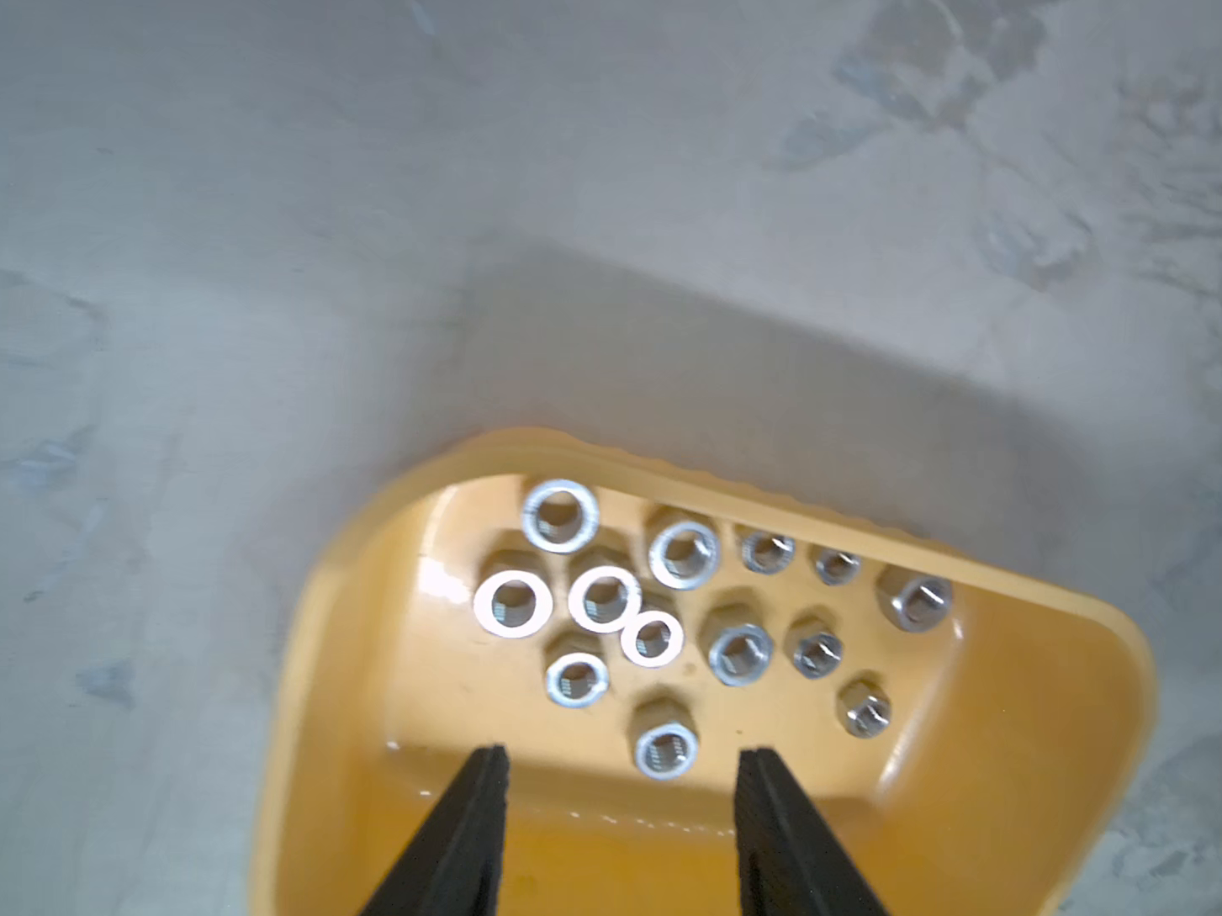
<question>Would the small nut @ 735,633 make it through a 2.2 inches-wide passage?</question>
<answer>yes</answer>
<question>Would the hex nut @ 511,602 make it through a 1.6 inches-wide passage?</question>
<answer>yes</answer>
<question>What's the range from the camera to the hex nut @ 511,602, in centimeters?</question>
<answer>~19.0 centimeters</answer>
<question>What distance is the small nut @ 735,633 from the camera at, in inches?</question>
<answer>~7.7 inches</answer>
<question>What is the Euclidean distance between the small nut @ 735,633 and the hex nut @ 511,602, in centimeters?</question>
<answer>~7.8 centimeters</answer>
